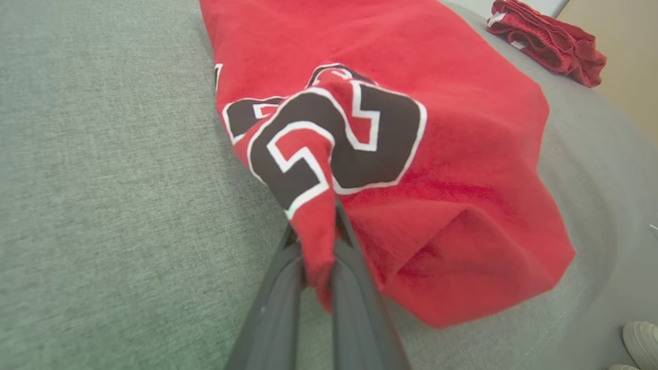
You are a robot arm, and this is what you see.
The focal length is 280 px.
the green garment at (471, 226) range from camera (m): Can't see any green garment.
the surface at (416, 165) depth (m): 0.124
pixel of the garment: (405, 128)
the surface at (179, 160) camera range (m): 0.130
